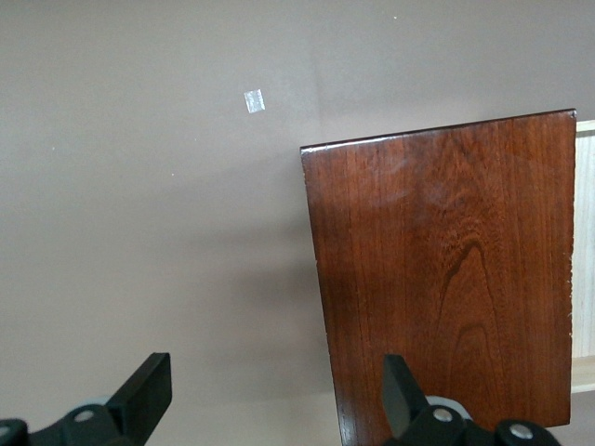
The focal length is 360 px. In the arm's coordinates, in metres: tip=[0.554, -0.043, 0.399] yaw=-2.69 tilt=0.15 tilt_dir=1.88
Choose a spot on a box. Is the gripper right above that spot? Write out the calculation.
Box: pixel (446, 269)
Spot straight below the gripper: (299, 205)
Error right in the image: about 0.152 m
Error up in the image: about -0.031 m
Image right, in the arm's axes = (cos(yaw), sin(yaw)) = (cos(-2.69), sin(-2.69)) = (-0.900, -0.436)
Image up, in the arm's axes = (-sin(yaw), cos(yaw)) = (0.436, -0.900)
Move = error right * image right + error up * image up = 0.152 * (-0.900, -0.436) + (-0.031) * (0.436, -0.900) = (-0.150, -0.038) m
Target = tip + move = (0.554, -0.043) + (-0.150, -0.038) = (0.404, -0.081) m
Distance to move = sqrt((-0.150)^2 + (-0.038)^2) = 0.155 m
Lined up (within 0.02 m)? 0.155 >= 0.02, so no
